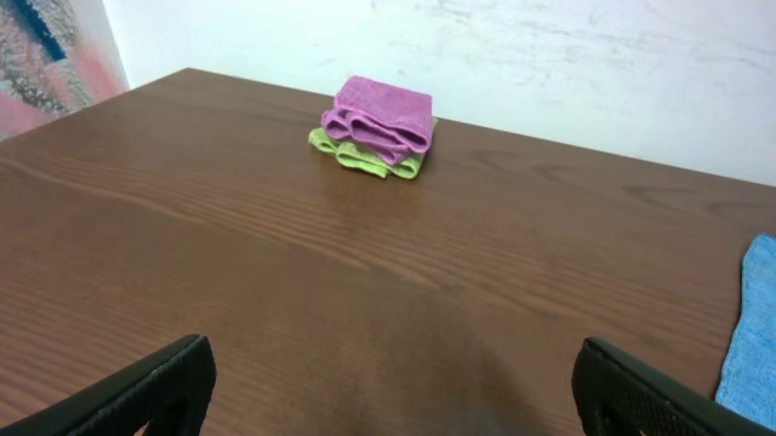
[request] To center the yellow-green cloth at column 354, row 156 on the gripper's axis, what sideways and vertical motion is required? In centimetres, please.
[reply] left 4 centimetres; down 6 centimetres
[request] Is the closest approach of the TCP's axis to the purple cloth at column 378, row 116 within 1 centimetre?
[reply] no
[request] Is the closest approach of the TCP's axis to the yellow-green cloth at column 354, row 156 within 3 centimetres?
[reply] no
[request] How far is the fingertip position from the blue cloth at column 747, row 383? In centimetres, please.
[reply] 33 centimetres
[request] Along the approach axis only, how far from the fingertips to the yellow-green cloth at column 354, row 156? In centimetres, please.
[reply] 36 centimetres
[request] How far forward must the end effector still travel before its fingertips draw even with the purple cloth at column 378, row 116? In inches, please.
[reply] 14 inches
